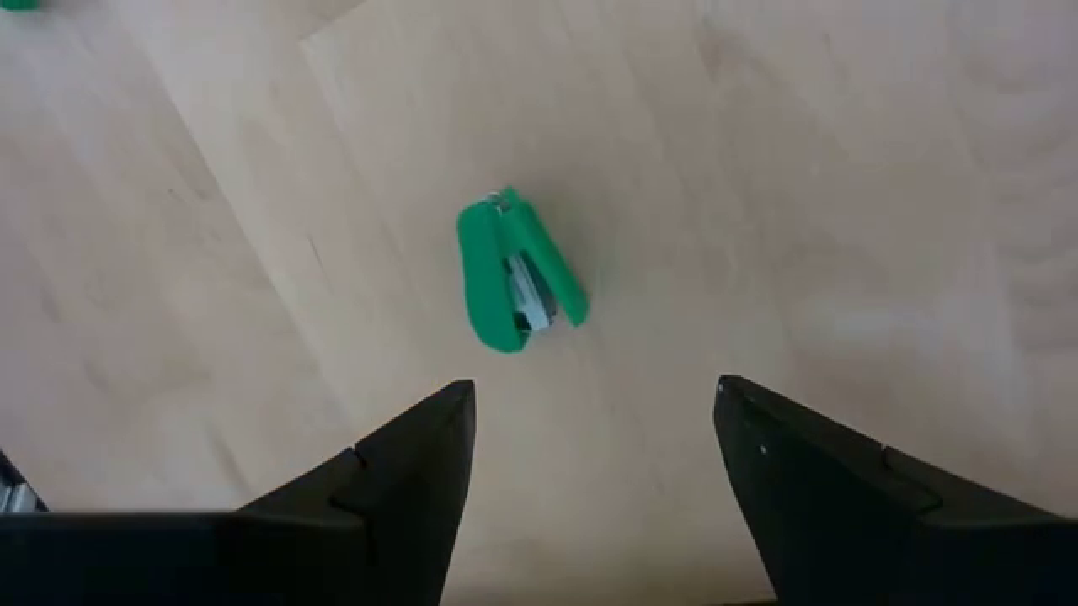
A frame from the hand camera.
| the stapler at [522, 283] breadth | 1.0 inches |
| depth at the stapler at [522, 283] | 5.3 inches |
